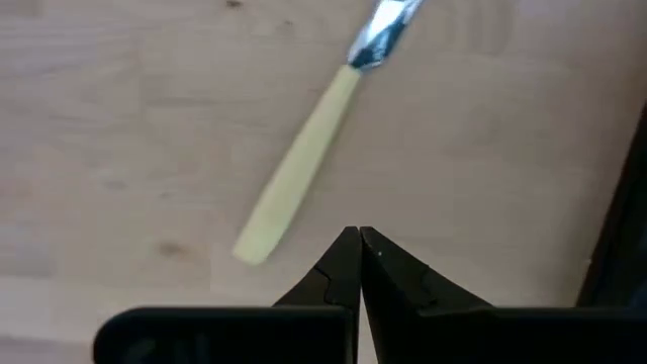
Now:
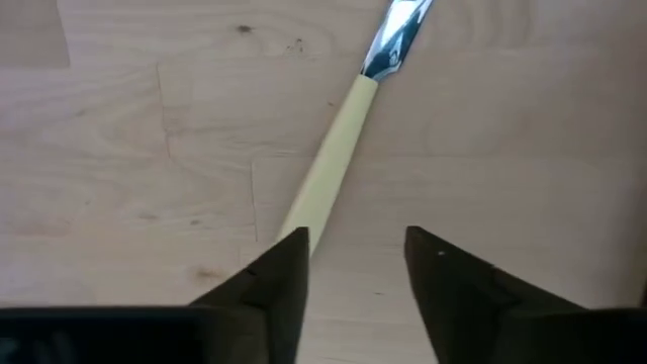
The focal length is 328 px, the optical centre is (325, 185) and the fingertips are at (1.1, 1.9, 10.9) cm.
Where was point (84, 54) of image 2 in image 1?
[57, 7]
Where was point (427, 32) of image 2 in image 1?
[415, 28]
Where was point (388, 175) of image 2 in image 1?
[362, 166]
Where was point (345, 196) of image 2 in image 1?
[319, 184]
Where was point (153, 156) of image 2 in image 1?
[125, 122]
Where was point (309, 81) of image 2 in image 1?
[295, 65]
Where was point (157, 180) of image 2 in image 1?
[128, 148]
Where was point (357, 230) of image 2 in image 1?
[326, 218]
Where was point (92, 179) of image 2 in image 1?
[60, 140]
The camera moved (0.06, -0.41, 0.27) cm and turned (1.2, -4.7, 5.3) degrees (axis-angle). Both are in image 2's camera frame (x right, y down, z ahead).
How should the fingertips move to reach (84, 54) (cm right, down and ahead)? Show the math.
In image 1: (57, 7)
Lens distortion: small
Corrected for the turn = (57, 7) rotated by (-1.2, 4.7, -5.3) degrees = (88, 49)
Shift in y = 49 − 54 = -5 px, too small to triangulate
Depth by eye ≈ 16.6 cm
Right of the camera = (x − centre x) × depth ÷ focal length = (84 − 325) × 16.6 ÷ 328 = -12.2 cm
Down from the camera = (y − centre y) × depth ÷ focal length = (54 − 185) × 16.6 ÷ 328 = -6.6 cm
From the fingertips = (right, down, depth) − fingertips = (-12.2, -6.6, 16.6) − (1.1, 1.9, 10.9) = (-13.3, -8.5, 5.7) cm
Between the fingers? no
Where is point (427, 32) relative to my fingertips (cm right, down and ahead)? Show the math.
In image 1: (415, 28)
Lens distortion: small
Corrected for the turn = (415, 28) rotated by (-1.2, 4.7, -5.3) degrees = (429, 24)
Shift in y = 24 − 32 = -8 px, too small to triangulate
Depth by eye ≈ 14.6 cm
Right of the camera = (x − centre x) × depth ÷ focal length = (427 − 325) × 14.6 ÷ 328 = 4.5 cm
Down from the camera = (y − centre y) × depth ÷ focal length = (32 − 185) × 14.6 ÷ 328 = -6.8 cm
From the fingertips = (right, down, depth) − fingertips = (4.5, -6.8, 14.6) − (1.1, 1.9, 10.9) = (3.4, -8.7, 3.7) cm
Between the fingers? no
